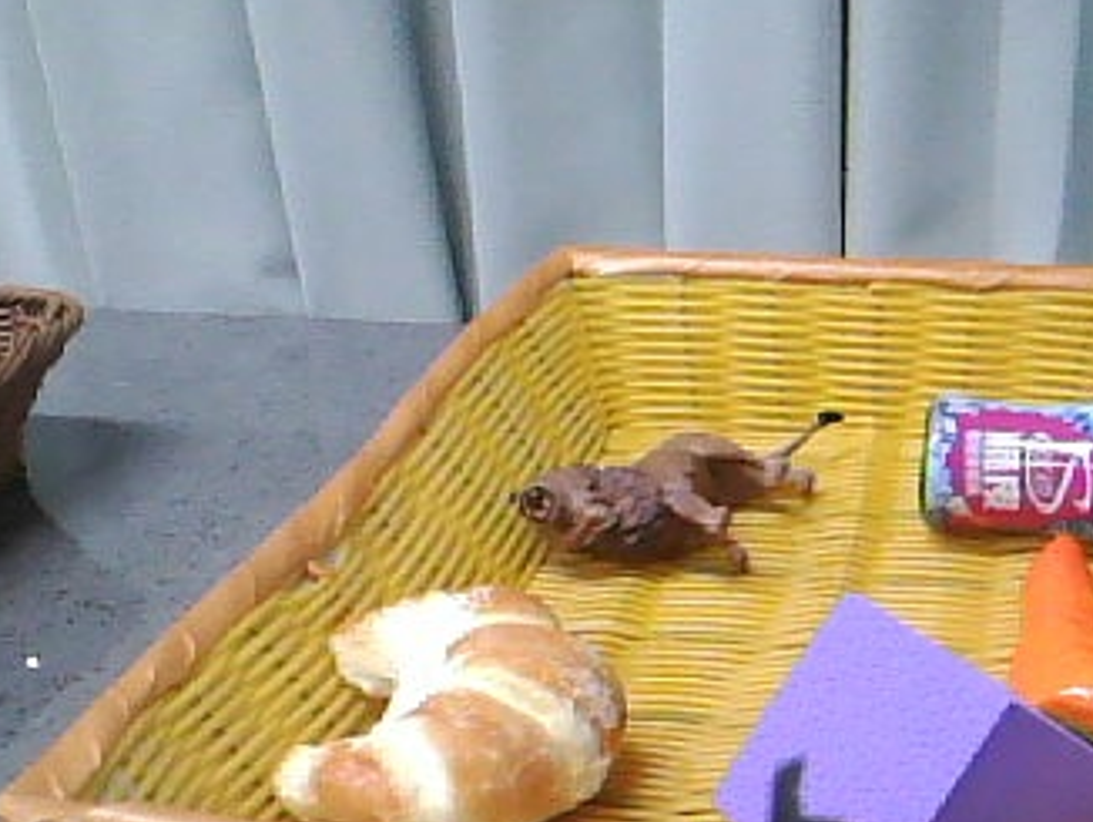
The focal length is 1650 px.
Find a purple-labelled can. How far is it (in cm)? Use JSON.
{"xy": [1041, 461], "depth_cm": 55.2}
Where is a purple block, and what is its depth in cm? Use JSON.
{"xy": [940, 759], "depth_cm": 34.2}
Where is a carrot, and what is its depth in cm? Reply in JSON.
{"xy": [1081, 642], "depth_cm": 44.7}
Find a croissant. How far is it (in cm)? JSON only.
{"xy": [464, 716], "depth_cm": 40.7}
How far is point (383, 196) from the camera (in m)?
0.811
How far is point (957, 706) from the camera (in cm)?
34.5
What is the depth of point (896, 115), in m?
0.747
